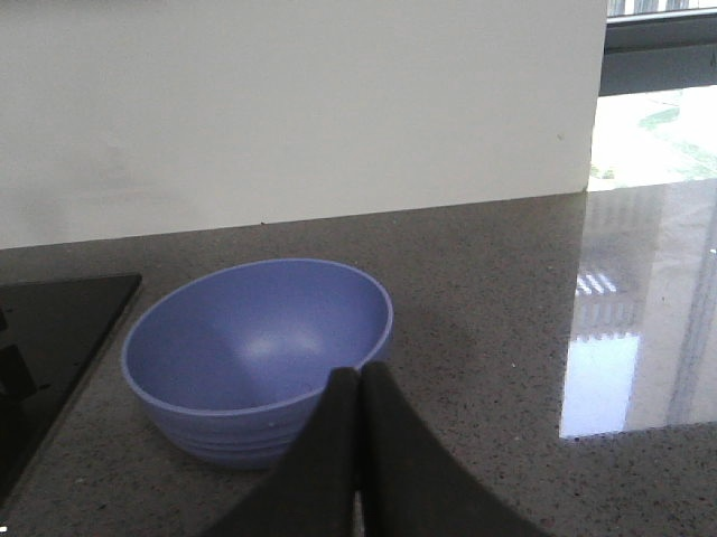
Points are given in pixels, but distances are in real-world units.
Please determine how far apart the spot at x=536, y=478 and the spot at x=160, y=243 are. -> It's about 454 millimeters.
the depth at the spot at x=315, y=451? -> Looks like 80 millimeters.
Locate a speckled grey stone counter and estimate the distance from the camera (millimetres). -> x=482, y=291, 460 millimeters
